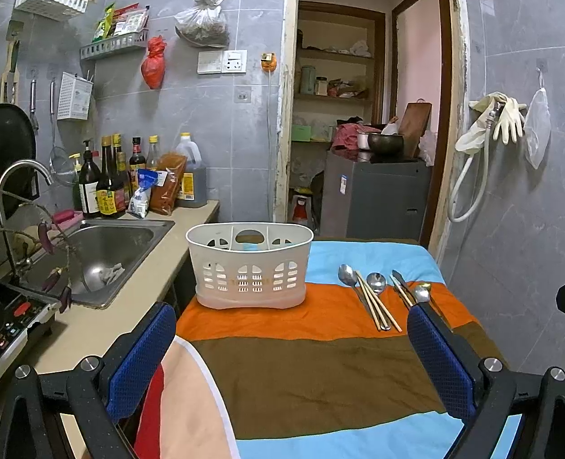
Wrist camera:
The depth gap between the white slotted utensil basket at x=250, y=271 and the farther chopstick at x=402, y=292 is 3.9 in.
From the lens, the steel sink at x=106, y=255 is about 30.0 in away.
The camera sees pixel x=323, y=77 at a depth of 80.3 in.
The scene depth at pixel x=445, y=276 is 45.7 in.
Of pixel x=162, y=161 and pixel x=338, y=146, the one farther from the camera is pixel x=338, y=146.
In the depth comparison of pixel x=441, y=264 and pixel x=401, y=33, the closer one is pixel x=441, y=264.
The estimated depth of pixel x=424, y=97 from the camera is 55.5 in.
